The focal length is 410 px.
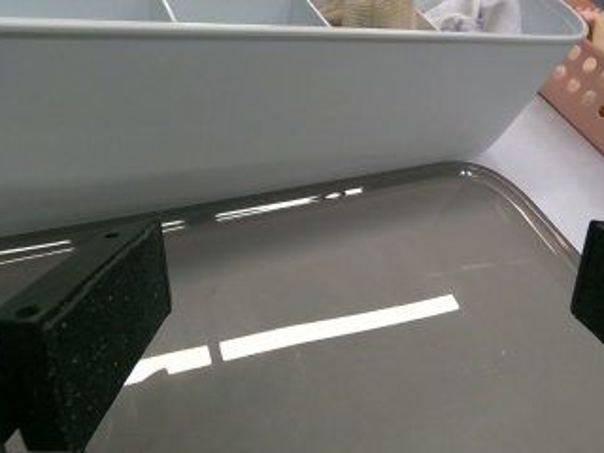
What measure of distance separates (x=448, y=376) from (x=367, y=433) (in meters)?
0.037

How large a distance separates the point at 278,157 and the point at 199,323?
2.54 inches

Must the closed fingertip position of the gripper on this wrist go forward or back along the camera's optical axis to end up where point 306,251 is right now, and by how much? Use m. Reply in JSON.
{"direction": "forward", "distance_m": 0.045}

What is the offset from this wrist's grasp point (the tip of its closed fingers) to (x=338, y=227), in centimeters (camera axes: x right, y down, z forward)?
(-0.2, -0.6, 5.6)

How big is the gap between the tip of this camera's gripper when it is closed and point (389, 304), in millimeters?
48

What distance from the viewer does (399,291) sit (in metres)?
0.156

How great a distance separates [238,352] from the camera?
12.8cm

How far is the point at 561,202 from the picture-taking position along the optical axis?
0.221 meters

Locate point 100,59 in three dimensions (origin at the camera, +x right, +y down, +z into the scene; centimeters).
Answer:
(-4.6, -3.9, 9.7)

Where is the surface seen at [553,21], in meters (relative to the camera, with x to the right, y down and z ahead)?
(0.126, -0.103, 0.195)

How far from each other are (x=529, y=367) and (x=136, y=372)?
135 millimetres

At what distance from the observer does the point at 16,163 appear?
0.111 metres

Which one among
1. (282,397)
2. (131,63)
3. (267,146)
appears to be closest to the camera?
(131,63)

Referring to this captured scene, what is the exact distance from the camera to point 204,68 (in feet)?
0.358

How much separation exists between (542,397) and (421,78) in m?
0.123

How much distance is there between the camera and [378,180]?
189mm

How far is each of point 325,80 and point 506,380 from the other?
12.2 centimetres

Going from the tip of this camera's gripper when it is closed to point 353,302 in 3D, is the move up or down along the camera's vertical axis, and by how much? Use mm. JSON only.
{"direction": "down", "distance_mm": 21}

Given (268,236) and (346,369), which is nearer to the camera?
(346,369)

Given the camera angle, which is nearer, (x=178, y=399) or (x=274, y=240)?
(x=178, y=399)

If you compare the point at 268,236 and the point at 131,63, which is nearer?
the point at 131,63

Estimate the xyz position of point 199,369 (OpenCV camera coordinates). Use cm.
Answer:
(-3.0, 4.2, 12.2)

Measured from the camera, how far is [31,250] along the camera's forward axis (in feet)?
0.431

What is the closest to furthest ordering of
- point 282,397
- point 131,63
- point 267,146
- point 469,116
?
point 131,63, point 282,397, point 267,146, point 469,116

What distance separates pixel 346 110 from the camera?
14.5 cm

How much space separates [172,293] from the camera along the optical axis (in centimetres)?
13.5

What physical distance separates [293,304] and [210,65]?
0.080m
